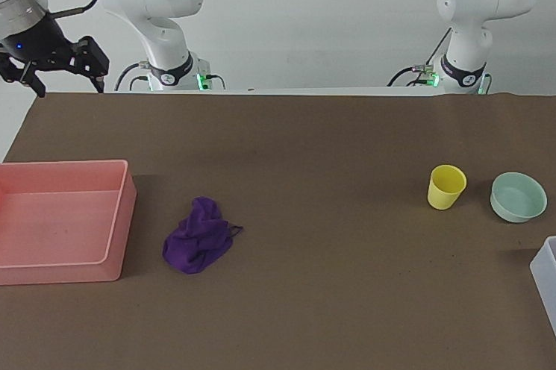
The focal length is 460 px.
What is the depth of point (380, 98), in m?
1.243
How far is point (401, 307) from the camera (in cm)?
90.0
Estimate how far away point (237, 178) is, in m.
1.077
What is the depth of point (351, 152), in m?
1.131
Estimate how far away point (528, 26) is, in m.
1.838
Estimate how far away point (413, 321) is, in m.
0.885
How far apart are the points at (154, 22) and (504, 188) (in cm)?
94.9
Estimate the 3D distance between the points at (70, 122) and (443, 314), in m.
1.002
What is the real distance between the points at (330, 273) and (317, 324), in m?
0.109
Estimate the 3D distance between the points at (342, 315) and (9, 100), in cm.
102.9
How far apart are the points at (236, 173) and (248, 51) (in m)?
0.942
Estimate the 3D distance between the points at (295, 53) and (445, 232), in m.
1.163
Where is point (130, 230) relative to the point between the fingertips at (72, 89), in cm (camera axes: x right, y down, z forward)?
-0.4, 25.0, 24.8
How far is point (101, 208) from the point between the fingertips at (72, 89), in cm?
35.5
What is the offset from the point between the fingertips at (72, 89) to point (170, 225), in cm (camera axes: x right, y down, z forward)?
7.7, 24.2, 26.0
